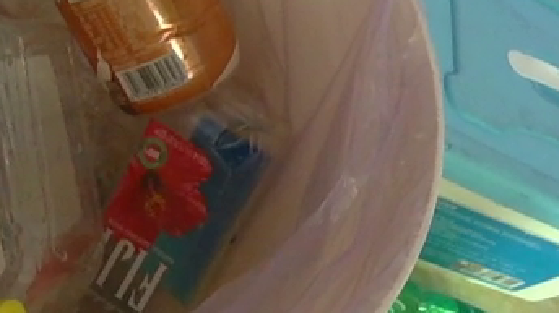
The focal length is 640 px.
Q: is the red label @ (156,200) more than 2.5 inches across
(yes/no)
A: No
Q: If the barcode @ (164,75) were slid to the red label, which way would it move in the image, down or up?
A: Down
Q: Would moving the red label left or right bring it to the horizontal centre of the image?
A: Right
